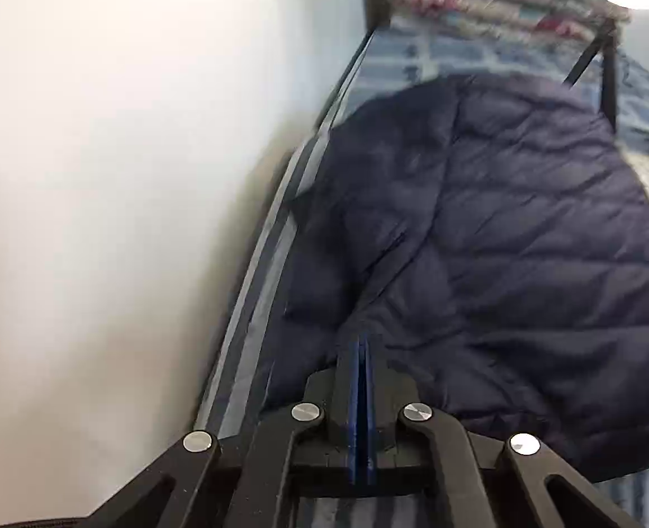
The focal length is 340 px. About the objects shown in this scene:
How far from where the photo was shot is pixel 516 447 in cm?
6.1

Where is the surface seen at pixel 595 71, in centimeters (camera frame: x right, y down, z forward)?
(66.8, -48.9, 55.5)

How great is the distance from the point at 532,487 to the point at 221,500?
6.8 cm

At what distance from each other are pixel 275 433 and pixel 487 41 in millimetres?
999

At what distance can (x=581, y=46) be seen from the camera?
610 millimetres

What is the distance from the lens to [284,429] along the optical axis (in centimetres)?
7.5

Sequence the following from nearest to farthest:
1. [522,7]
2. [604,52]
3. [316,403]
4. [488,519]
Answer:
1. [488,519]
2. [316,403]
3. [604,52]
4. [522,7]

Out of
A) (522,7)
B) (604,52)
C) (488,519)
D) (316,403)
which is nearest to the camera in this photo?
(488,519)

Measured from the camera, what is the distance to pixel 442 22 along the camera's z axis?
2.276 feet

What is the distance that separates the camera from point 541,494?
4.6 centimetres

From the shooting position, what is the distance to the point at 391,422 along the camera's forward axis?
0.08m

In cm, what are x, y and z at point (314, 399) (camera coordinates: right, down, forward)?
(-0.3, 3.7, 8.9)

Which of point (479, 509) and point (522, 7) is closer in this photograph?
point (479, 509)

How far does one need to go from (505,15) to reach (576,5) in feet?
0.69

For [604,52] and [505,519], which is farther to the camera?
[604,52]

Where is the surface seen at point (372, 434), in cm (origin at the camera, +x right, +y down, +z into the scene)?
(1.1, 4.1, 7.4)

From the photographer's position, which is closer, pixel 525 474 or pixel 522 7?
pixel 525 474

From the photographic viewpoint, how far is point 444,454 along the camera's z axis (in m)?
0.06

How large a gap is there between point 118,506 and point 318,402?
58mm

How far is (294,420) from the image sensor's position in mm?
78

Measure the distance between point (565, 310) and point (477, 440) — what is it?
123mm

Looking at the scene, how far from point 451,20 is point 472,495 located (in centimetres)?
97.4

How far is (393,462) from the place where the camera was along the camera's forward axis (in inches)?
2.65
